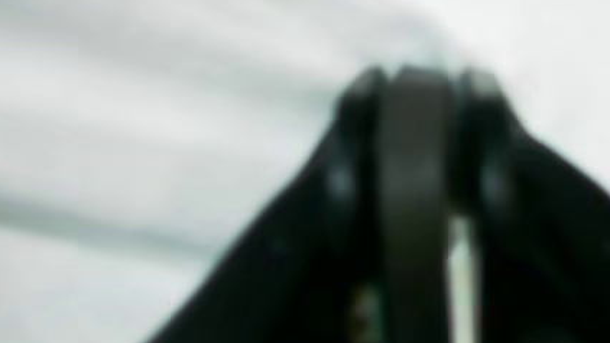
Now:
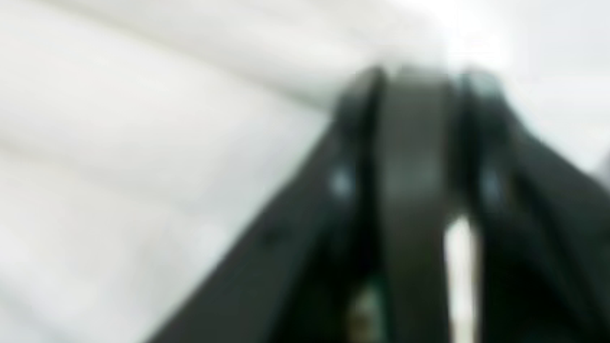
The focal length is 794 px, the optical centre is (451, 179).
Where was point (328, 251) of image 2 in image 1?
on the gripper
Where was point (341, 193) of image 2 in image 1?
on the gripper
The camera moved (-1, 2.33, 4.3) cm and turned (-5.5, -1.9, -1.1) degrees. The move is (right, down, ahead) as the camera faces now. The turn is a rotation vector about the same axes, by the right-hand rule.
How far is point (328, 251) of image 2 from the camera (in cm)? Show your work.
Match in image 1: it moves with the camera, so can't triangulate
Estimated depth ~ 8.7 cm
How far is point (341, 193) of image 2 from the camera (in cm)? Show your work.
Match in image 1: it moves with the camera, so can't triangulate
Estimated depth ~ 9.2 cm
